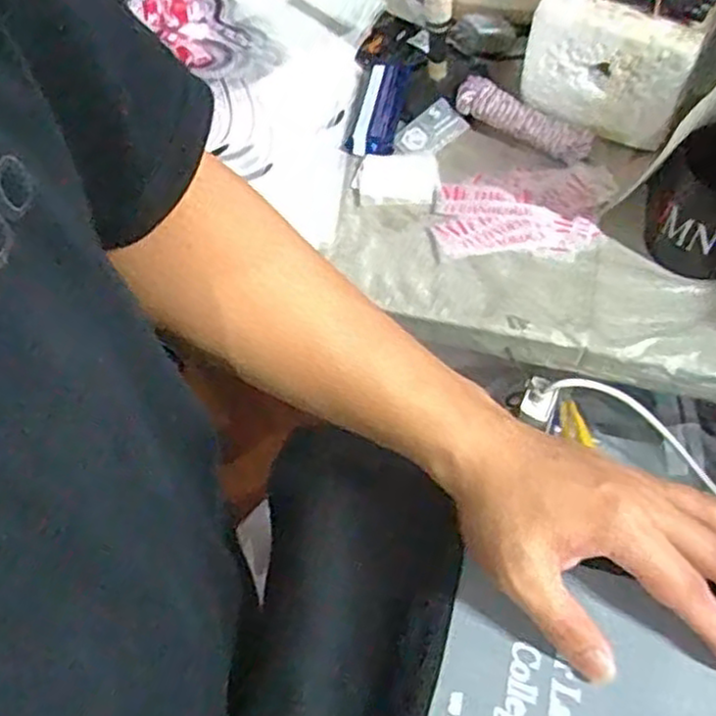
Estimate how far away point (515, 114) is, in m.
0.675
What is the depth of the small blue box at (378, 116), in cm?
72.4
